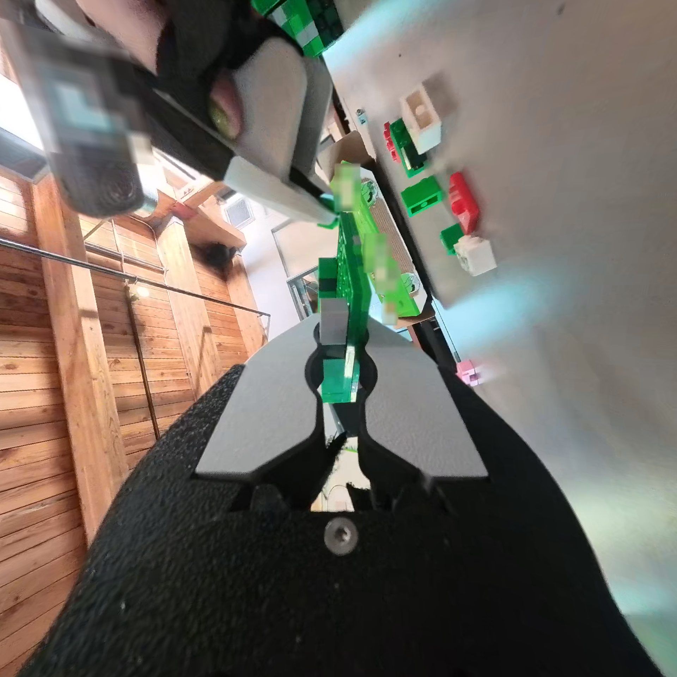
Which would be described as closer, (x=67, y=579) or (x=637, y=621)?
(x=637, y=621)

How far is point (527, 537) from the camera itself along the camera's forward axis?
5.3 centimetres

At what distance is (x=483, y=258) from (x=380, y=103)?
158 millimetres

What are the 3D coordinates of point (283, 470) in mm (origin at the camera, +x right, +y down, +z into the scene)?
(-13, 31, 67)

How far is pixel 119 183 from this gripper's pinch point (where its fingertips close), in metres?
0.170

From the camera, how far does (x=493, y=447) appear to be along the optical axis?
69 millimetres

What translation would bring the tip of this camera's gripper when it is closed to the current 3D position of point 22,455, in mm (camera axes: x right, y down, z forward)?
(-2120, 796, 1763)

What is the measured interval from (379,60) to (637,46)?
0.500ft

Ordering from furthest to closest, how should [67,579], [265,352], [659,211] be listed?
1. [67,579]
2. [265,352]
3. [659,211]

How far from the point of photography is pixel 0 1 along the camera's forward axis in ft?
0.385

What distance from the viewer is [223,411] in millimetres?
78

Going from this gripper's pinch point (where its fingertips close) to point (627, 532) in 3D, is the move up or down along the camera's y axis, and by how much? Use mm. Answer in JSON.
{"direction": "down", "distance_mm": 68}

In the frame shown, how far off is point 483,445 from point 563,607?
31 mm

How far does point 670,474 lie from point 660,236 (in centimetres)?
4.8

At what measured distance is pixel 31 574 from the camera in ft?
5.700

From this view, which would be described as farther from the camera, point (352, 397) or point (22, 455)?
point (22, 455)

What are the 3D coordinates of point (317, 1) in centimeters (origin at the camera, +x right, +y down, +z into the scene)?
(-1.5, -23.2, 19.6)

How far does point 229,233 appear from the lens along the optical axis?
4497mm

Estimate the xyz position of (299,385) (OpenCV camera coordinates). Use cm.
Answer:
(-1.2, 1.4, 8.7)

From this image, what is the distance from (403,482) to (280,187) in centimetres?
13.3

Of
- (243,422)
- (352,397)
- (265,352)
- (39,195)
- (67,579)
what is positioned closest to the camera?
(243,422)

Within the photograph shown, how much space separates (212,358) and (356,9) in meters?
3.596

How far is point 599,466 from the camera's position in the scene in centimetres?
8.5

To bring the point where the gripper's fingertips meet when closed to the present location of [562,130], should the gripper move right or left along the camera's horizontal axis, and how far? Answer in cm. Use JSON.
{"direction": "right", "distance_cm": 3.4}

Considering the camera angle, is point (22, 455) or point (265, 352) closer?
point (265, 352)

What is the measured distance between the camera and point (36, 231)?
100.10 inches

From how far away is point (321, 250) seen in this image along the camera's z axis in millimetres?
4507
